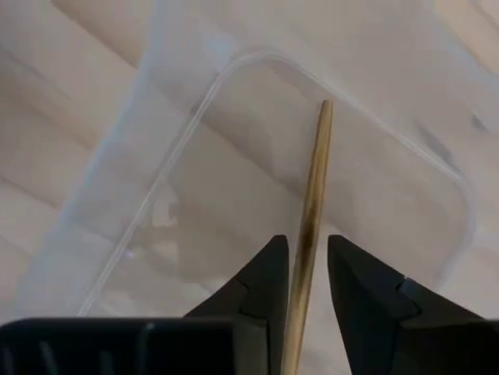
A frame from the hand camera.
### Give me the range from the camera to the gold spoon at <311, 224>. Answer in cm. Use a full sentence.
The depth of the gold spoon at <311, 224> is 12.6 cm.

